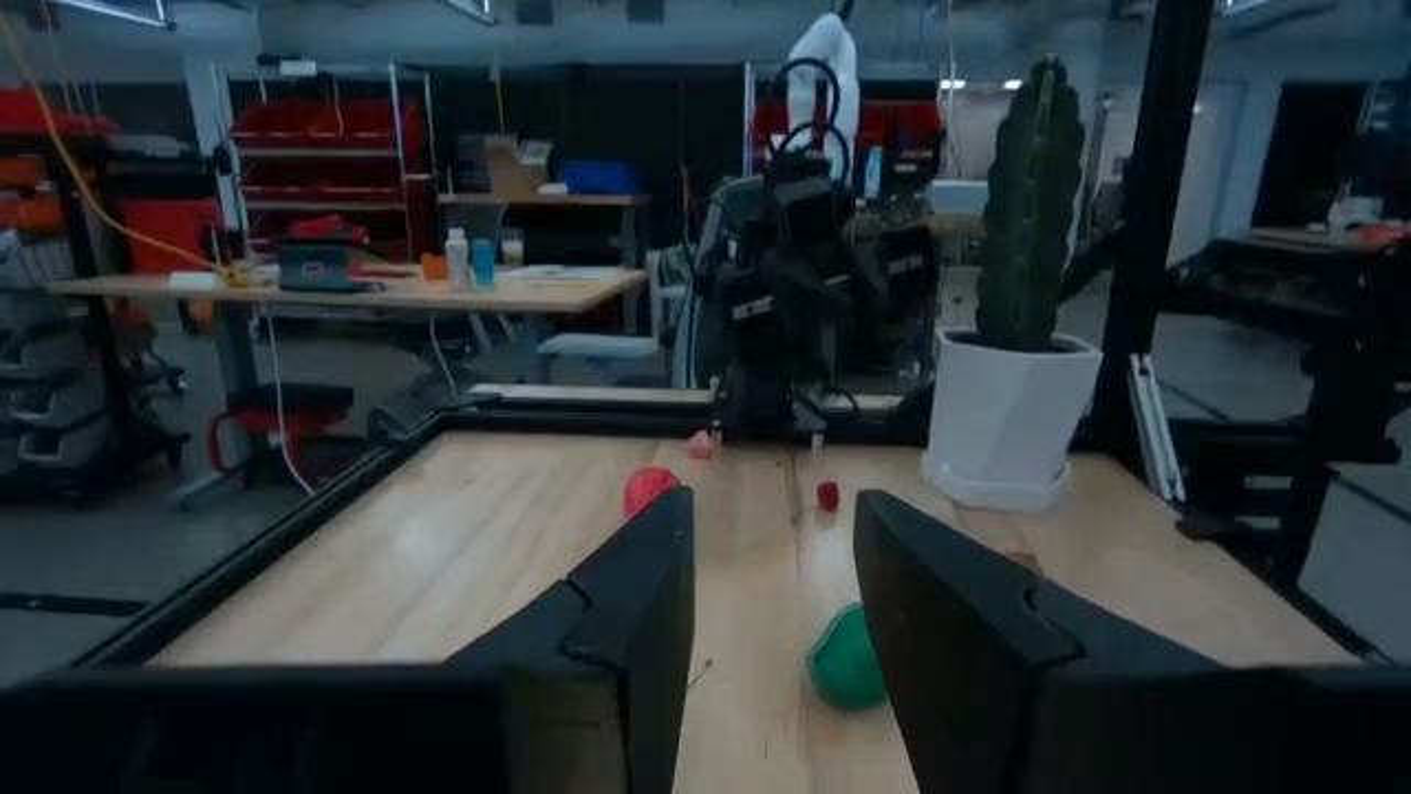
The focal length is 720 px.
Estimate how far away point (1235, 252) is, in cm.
89.7
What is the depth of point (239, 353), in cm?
281.5
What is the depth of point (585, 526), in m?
0.60
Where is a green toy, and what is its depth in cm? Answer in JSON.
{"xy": [845, 671], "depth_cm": 38.2}
